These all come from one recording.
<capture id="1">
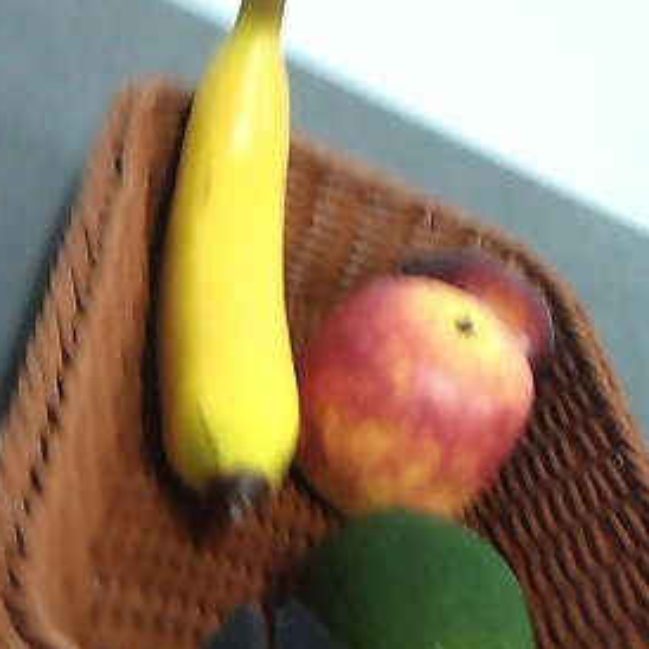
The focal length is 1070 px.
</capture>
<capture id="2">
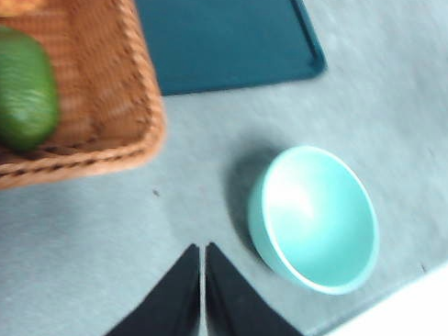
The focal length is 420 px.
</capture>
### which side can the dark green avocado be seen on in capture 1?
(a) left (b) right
b

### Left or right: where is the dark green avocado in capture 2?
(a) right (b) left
b

